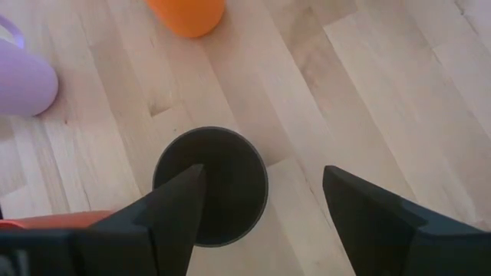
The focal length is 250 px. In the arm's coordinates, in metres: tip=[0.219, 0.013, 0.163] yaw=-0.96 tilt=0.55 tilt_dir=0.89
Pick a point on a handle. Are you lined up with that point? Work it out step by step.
Handle: at (19, 35)
Where the gripper would land: (280, 180)
Error right in the image ≈ -0.320 m
Error up in the image ≈ 0.179 m
Image right, in the arm's axes = (cos(yaw), sin(yaw)) = (cos(-0.96), sin(-0.96)) = (0.574, -0.819)
Image up, in the arm's axes = (-sin(yaw), cos(yaw)) = (0.819, 0.574)
Move = error right * image right + error up * image up = -0.320 * (0.574, -0.819) + 0.179 * (0.819, 0.574) = (-0.037, 0.365) m
Target = tip + move = (0.219, 0.013) + (-0.037, 0.365) = (0.182, 0.378) m
Length of the move = sqrt((-0.037)^2 + 0.365^2) = 0.367 m
Lined up (within 0.02 m)? 0.367 >= 0.02, so no
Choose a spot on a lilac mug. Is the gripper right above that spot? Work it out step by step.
Lilac mug: at (28, 75)
Where the gripper would land: (280, 180)
Error right in the image ≈ -0.280 m
Error up in the image ≈ 0.117 m
Image right, in the arm's axes = (cos(yaw), sin(yaw)) = (cos(-0.96), sin(-0.96)) = (0.574, -0.819)
Image up, in the arm's axes = (-sin(yaw), cos(yaw)) = (0.819, 0.574)
Move = error right * image right + error up * image up = -0.280 * (0.574, -0.819) + 0.117 * (0.819, 0.574) = (-0.065, 0.296) m
Target = tip + move = (0.219, 0.013) + (-0.065, 0.296) = (0.154, 0.309) m
Length of the move = sqrt((-0.065)^2 + 0.296^2) = 0.303 m
Lined up (within 0.02 m)? 0.303 >= 0.02, so no
